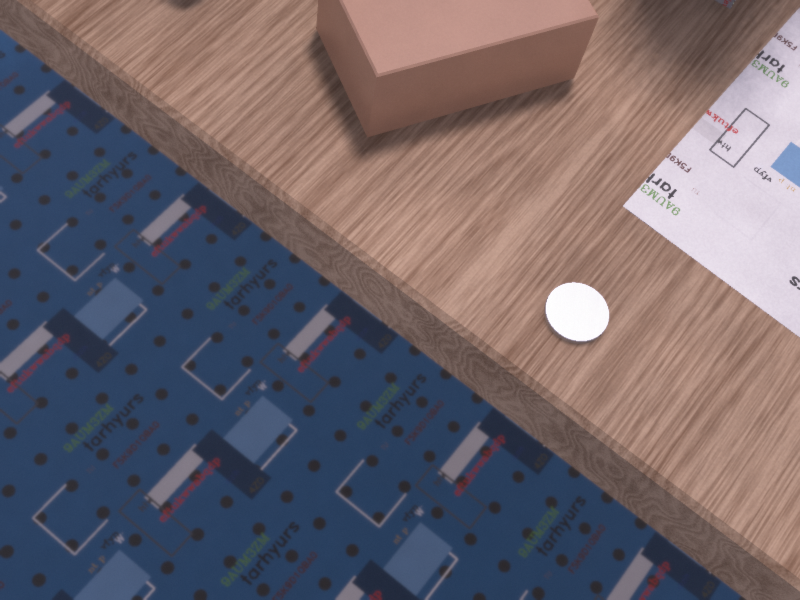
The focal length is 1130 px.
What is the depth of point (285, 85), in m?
0.348
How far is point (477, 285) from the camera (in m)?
0.325
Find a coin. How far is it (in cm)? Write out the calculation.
Location: (576, 313)
Edges: (544, 313), (608, 313)
Span in pixels = 608 - 544 = 64 px
True span ≈ 1.9 cm
Distance = focal length · true span / span in pixels = 1130 · 1.9 / 64 = 33.5 cm
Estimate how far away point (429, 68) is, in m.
0.322
